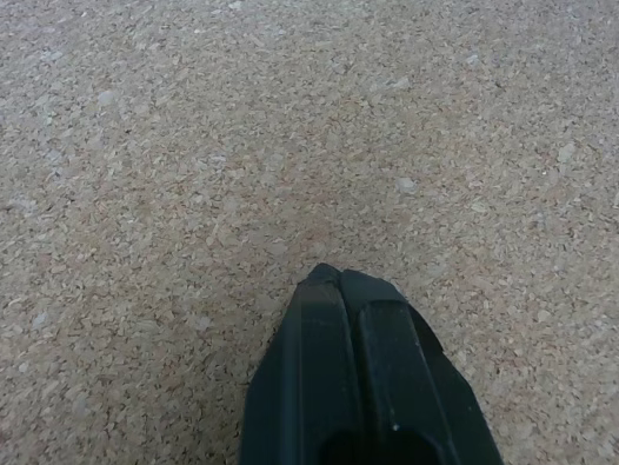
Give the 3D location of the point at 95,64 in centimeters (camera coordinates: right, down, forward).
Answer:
(-6.4, -5.0, 13.7)

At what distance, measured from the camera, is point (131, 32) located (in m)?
0.145

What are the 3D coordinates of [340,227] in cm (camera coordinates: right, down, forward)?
(0.7, -0.1, 11.3)

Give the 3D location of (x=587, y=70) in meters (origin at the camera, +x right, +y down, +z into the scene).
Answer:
(0.085, -0.050, 0.143)

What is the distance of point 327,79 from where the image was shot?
13.7 centimetres

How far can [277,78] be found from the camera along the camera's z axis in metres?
0.137

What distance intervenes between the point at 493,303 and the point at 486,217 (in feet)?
0.075

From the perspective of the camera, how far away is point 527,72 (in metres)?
0.142

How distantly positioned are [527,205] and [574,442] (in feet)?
0.183

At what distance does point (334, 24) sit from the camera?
0.488ft

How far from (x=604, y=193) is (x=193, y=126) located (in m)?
0.110

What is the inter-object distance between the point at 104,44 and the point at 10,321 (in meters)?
0.089

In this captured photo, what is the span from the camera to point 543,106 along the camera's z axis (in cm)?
13.5

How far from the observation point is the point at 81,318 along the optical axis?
0.328 feet

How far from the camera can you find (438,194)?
119mm

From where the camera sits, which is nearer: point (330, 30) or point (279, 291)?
point (279, 291)

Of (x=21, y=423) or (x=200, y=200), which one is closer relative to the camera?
(x=21, y=423)

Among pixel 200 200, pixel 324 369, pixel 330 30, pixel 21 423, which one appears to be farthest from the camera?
pixel 330 30

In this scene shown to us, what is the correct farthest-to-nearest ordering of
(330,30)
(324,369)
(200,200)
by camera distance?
(330,30) > (200,200) > (324,369)

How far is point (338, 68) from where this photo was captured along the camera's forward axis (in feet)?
0.457

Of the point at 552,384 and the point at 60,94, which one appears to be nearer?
the point at 552,384

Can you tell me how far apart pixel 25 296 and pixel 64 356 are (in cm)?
1.8

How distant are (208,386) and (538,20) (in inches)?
5.97
